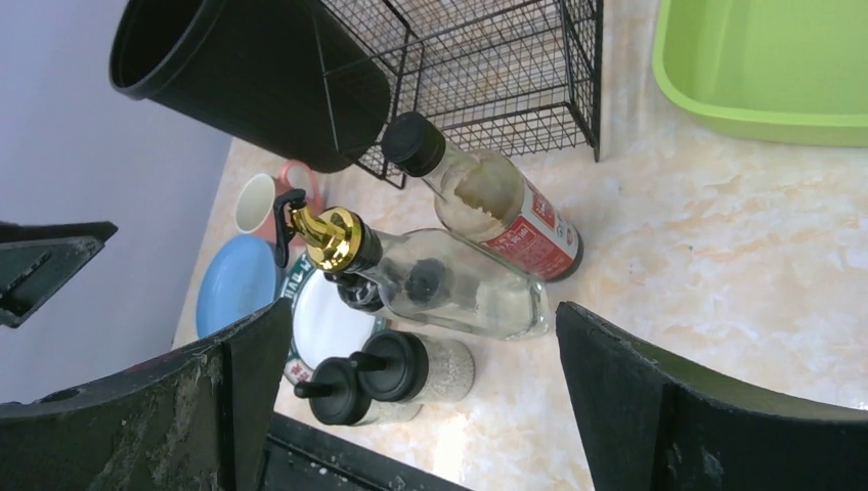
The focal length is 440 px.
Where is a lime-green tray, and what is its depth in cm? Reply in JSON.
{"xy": [761, 60], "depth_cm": 38.1}
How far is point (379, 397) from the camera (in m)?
0.376
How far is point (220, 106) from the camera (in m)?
0.487
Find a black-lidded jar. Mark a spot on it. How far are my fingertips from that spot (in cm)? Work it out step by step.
Where the fingertips would meet: at (422, 309), depth ≈ 14.9 cm
Black-lidded jar: at (414, 367), depth ≈ 36.9 cm
Ahead = object depth - fingertip depth = 36.9 - 14.9 = 22.0 cm
Right of the fingertips ≈ -1.3 cm
Down from the fingertips ≈ 7.9 cm
Straight-line distance = √(ahead² + right² + down²) = √(22.0² + (-1.3)² + 7.9²) = 23.4 cm
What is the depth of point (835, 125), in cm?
27.9
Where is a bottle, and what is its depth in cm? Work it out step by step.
Location: (492, 209)
Edge pixels: (461, 235), (505, 156)
Size in pixels = √((505 - 461)² + (235 - 156)²) = 90 px
Physical size ≈ 6.0 cm
Depth = focal length · physical size / size in pixels = 440 · 6.0 / 90 = 29.3 cm
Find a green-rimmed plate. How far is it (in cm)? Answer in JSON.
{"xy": [333, 329], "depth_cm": 56.9}
